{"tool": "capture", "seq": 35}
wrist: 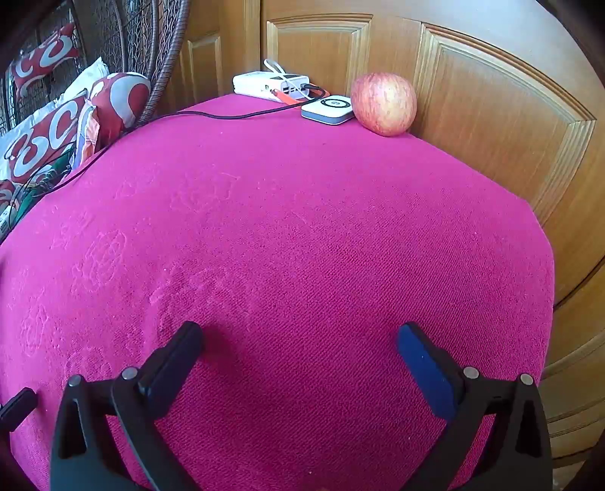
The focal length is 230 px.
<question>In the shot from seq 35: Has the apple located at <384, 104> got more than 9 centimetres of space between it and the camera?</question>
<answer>yep</answer>
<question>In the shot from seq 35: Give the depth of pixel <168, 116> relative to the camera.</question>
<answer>31.1 centimetres</answer>
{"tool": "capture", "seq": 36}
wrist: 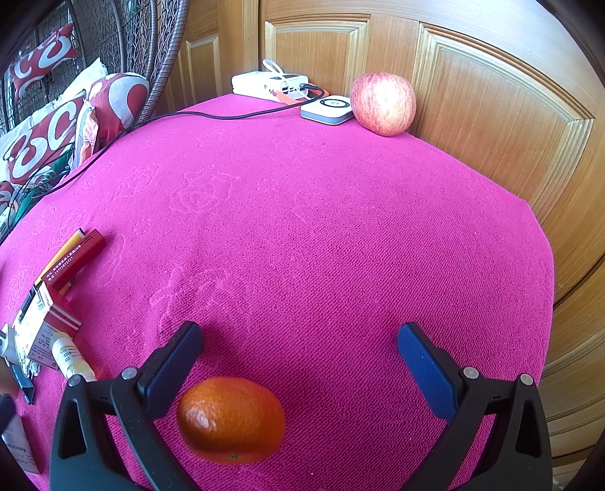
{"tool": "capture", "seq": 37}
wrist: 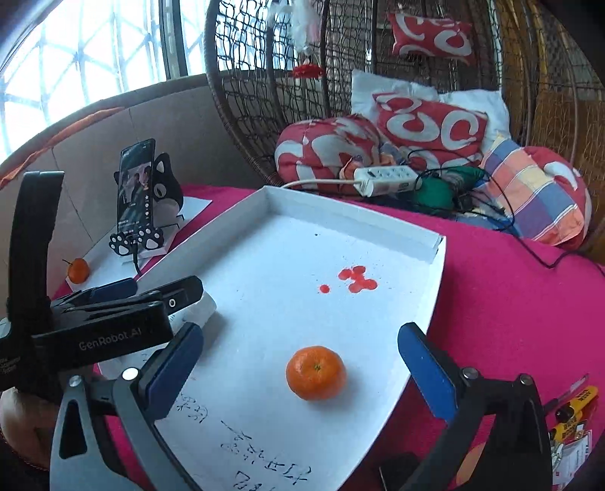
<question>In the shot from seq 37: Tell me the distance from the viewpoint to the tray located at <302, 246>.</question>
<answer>27.8 centimetres</answer>
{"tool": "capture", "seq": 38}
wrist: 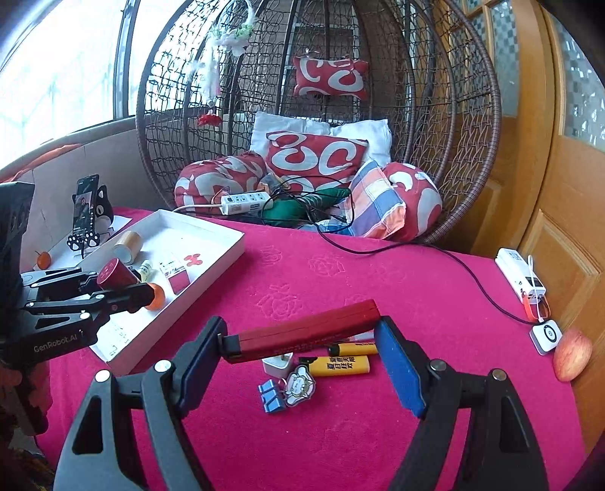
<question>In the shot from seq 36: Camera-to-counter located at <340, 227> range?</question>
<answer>15.4 centimetres</answer>
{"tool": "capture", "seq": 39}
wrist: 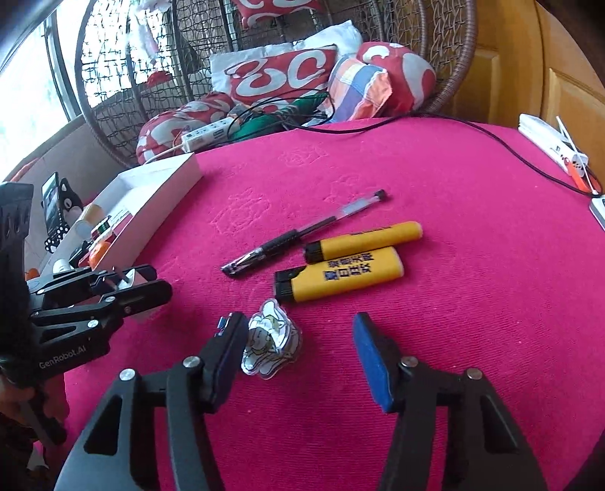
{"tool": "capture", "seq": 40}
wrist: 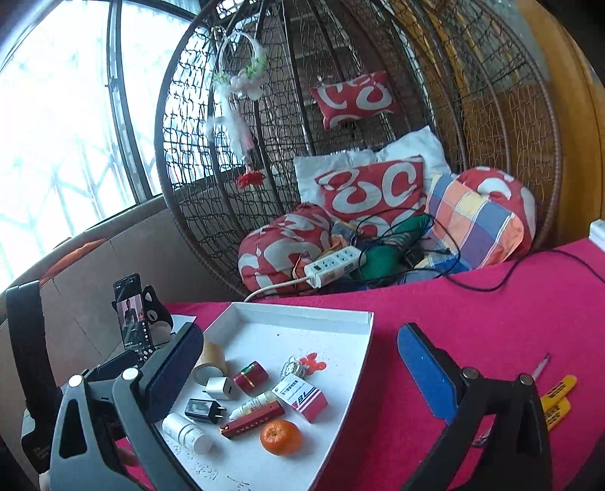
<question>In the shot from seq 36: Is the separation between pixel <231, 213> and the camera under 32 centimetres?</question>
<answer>yep</answer>
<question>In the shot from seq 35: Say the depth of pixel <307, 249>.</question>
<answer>14.4 centimetres</answer>
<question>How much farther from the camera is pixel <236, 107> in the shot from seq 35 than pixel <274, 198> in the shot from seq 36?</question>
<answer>14.1 centimetres</answer>
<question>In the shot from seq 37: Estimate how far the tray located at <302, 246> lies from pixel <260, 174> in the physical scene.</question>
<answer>19.6 centimetres</answer>
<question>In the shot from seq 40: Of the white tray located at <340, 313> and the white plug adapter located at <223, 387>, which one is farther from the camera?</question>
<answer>the white tray</answer>
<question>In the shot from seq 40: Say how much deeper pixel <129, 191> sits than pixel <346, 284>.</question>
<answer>19.5 centimetres</answer>
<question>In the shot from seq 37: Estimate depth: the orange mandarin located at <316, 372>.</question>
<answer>13.8 centimetres</answer>
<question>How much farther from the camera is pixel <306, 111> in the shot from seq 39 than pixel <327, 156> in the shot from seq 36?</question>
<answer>29.4 centimetres</answer>
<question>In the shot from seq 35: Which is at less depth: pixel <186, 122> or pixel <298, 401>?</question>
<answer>pixel <298, 401></answer>
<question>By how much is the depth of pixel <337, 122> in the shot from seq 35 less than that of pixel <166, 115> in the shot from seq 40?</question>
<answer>19.4 centimetres</answer>
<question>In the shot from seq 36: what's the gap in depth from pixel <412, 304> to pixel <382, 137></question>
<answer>12.0 centimetres</answer>
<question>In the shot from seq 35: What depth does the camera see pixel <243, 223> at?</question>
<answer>15.6 centimetres</answer>
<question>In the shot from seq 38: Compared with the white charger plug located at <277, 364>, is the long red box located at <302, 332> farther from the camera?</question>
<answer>nope</answer>
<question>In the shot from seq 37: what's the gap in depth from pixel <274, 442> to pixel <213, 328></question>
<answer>7.7 centimetres</answer>
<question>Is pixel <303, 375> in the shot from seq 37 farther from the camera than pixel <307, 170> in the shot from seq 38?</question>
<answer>nope</answer>
